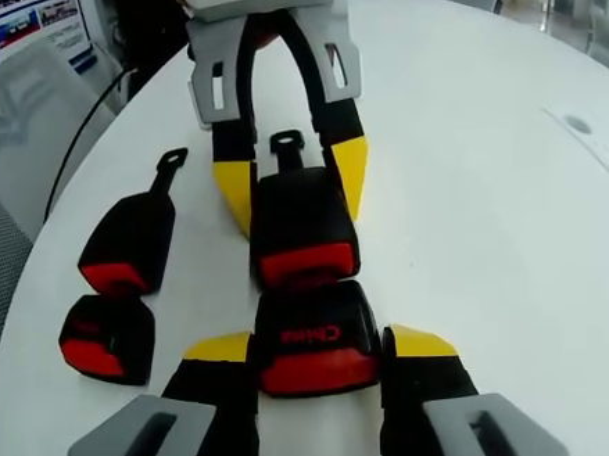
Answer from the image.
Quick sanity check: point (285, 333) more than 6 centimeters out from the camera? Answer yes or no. Yes
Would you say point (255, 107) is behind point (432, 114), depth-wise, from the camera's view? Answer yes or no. Yes
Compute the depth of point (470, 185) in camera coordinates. 18.3 centimeters
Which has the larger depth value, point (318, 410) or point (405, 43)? Point (405, 43)
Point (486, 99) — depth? 27.3 centimeters
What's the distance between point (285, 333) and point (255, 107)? 26.7 centimeters
